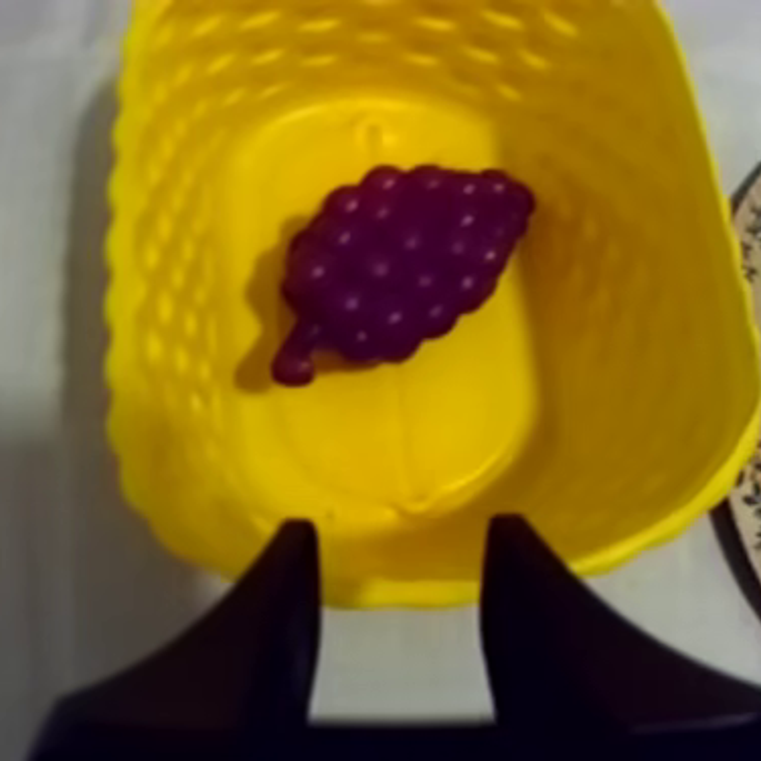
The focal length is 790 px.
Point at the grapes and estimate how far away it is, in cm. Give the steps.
Pixel: (401, 264)
Endpoints: (374, 168), (417, 349)
Apparent size = sqrt((417 - 374)^2 + (349 - 168)^2) = 186 px
Real size ≈ 7.1 cm
Distance = focal length * real size / apparent size = 790 * 7.1 / 186 = 30.2 cm
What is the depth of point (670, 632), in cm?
31.5
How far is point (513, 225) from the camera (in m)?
0.311
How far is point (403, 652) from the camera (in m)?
0.301
